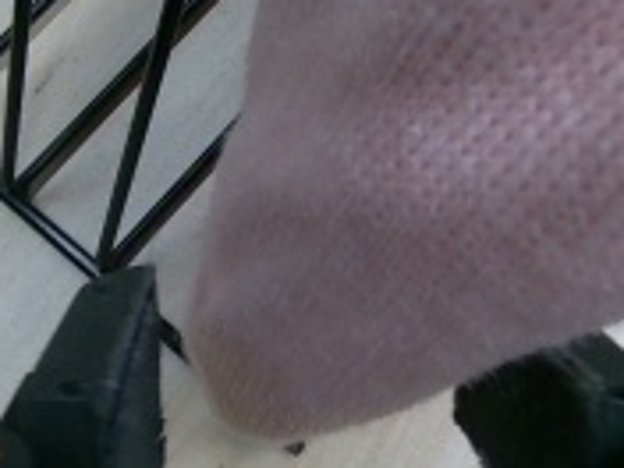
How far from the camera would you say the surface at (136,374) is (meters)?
0.086 m.

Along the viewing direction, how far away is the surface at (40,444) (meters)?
0.072 m.

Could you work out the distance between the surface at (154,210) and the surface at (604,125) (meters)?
0.153 m.

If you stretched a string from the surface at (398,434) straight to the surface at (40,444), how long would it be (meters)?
0.131 m.

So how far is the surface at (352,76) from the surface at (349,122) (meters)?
0.004 m.

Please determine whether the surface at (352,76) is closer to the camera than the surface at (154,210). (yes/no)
Yes.

